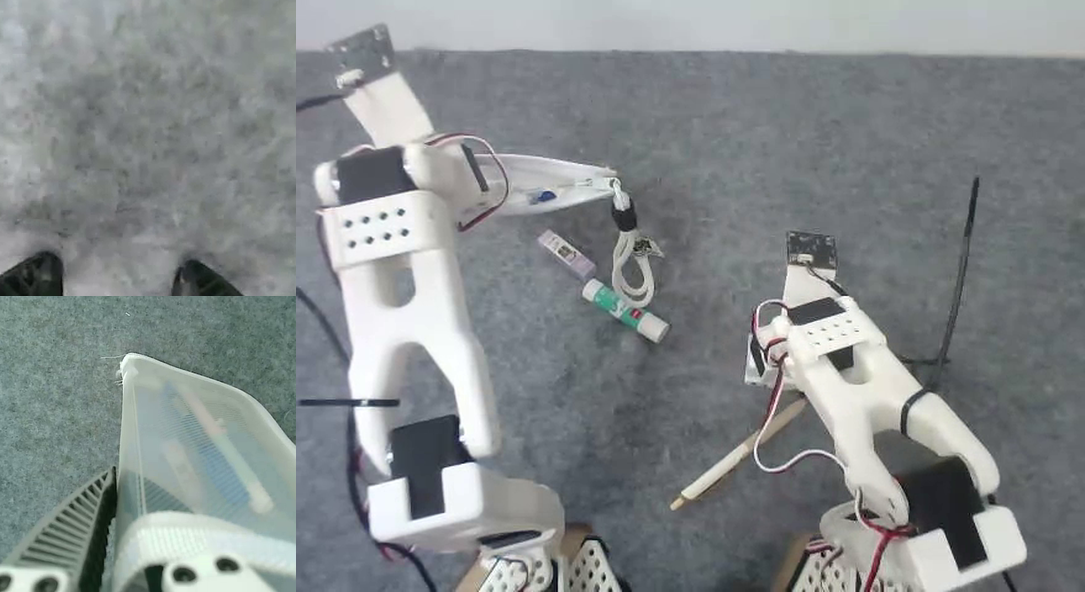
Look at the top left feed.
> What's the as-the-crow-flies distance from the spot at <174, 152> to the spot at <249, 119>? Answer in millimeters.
~17 millimeters
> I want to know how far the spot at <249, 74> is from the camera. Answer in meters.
~0.109 meters
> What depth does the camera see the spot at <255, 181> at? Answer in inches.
~4.5 inches
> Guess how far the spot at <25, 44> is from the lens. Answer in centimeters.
~10.7 centimeters
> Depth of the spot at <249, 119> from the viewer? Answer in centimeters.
~11.1 centimeters
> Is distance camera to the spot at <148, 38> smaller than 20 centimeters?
yes
